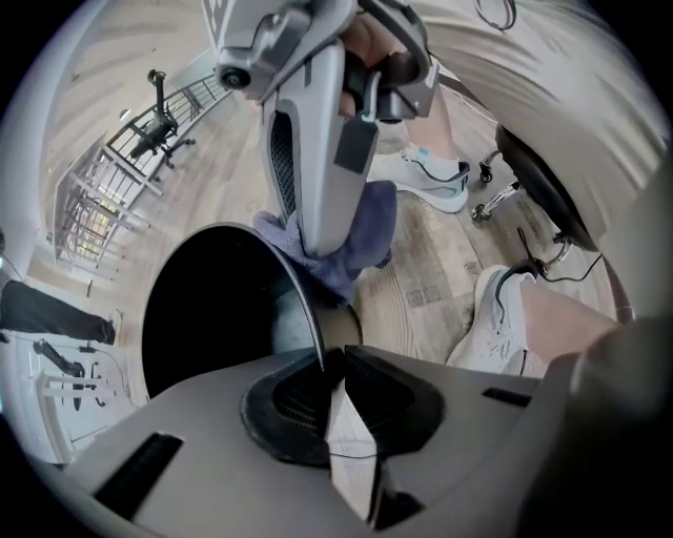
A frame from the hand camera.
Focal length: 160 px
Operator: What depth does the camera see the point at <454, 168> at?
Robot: 0.255 metres.
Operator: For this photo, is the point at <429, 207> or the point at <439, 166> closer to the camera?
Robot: The point at <439, 166>.
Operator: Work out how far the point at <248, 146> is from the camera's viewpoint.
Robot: 0.656 metres.
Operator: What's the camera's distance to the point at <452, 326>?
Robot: 0.263 metres.
